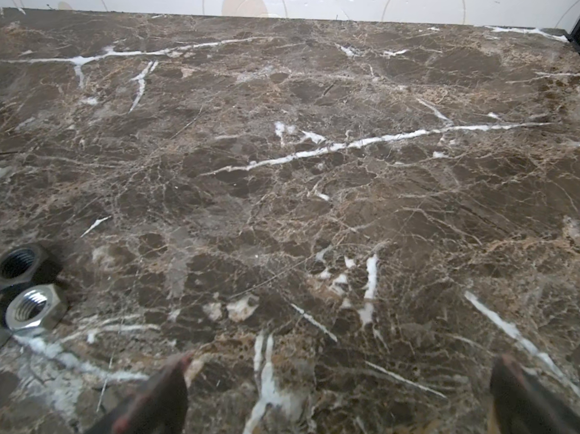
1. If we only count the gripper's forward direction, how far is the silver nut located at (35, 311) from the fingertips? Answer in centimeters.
5.5cm
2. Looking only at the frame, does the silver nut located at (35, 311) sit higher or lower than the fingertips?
Higher
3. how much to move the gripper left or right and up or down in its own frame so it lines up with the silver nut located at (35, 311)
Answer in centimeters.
Left by 15.7cm, down by 3.1cm
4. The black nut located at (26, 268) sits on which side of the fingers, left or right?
Left
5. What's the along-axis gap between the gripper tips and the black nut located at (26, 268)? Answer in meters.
0.070m
